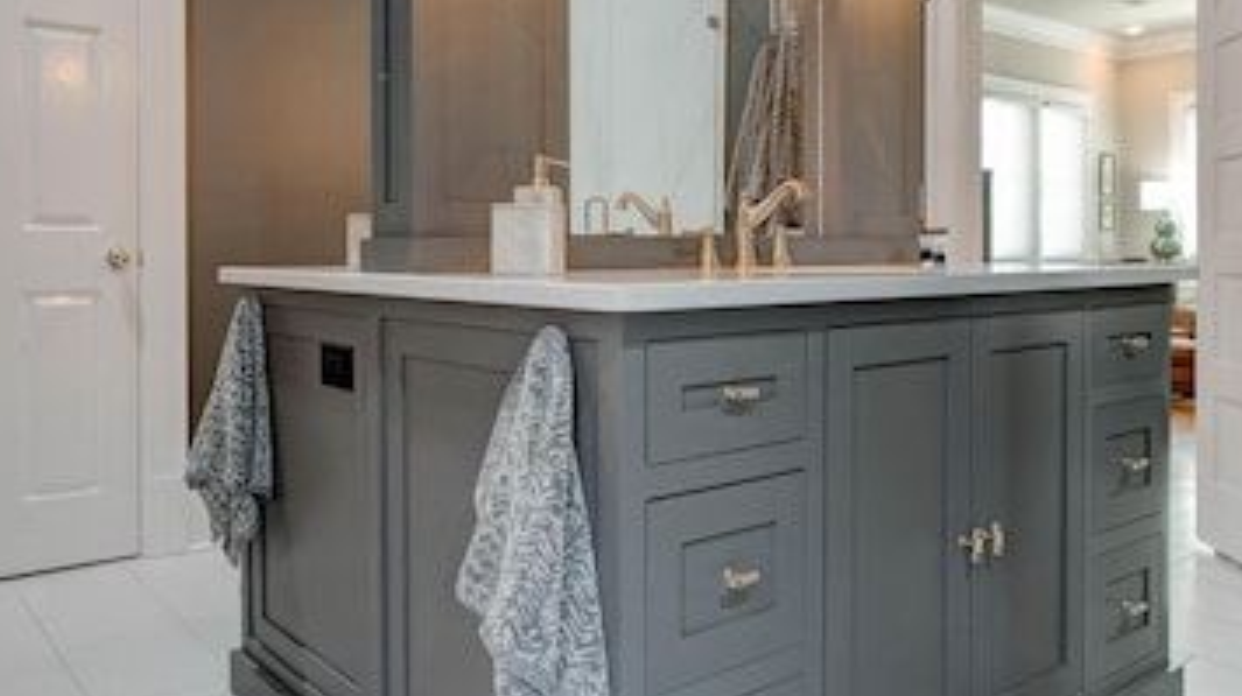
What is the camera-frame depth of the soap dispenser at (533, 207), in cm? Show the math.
Edges: (538, 152), (538, 277)
True span across the line of sight ≈ 20.3 cm
Apparent span = 277 - 152 = 125 px
Focal length ≈ 990 px
Depth = focal length × true span / apparent span = 990 × 20.3 / 125 = 160.8 cm
